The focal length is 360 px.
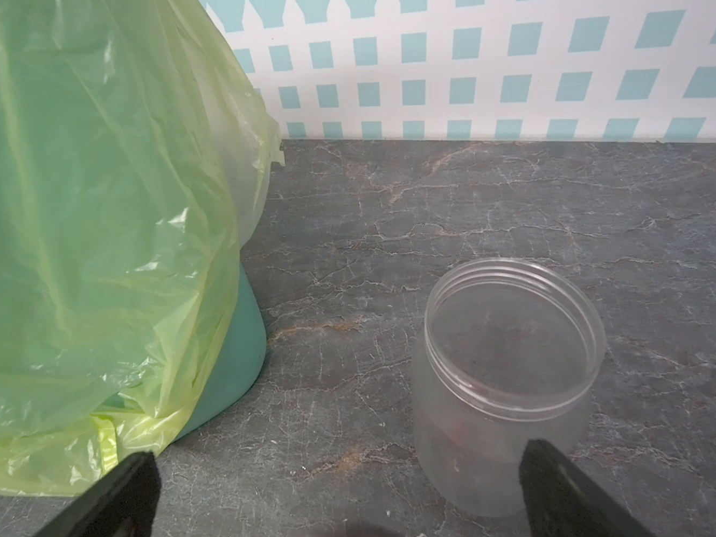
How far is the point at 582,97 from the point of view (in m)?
0.442

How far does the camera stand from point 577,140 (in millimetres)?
434

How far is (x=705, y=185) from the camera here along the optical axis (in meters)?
0.364

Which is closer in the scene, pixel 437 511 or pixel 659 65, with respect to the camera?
pixel 437 511

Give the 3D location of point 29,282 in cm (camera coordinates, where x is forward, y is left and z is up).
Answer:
(12.0, 11.7, -0.5)

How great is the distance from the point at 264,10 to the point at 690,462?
1.888 ft

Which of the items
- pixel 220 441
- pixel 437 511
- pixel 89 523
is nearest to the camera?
pixel 89 523

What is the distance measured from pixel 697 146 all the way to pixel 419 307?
1.129ft

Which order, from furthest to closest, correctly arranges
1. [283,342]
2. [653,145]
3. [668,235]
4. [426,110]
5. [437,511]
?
1. [426,110]
2. [653,145]
3. [668,235]
4. [283,342]
5. [437,511]

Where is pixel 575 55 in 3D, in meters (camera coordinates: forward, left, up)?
(0.419, -0.237, 0.217)

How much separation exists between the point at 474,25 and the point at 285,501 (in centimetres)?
47.5

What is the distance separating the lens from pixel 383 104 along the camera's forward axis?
1.657ft

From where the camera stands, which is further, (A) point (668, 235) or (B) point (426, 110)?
(B) point (426, 110)

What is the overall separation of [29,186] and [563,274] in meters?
0.344

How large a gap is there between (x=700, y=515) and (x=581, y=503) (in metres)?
0.201

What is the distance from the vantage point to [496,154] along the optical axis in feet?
1.435

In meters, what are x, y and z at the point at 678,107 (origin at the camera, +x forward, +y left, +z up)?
(0.426, -0.348, 0.163)

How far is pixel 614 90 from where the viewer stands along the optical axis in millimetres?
430

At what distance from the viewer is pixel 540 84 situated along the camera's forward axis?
0.445 m

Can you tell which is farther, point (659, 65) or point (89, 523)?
point (659, 65)

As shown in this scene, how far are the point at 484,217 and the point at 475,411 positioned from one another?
26.9cm

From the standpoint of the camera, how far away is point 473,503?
0.664 feet

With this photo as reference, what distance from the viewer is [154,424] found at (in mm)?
185
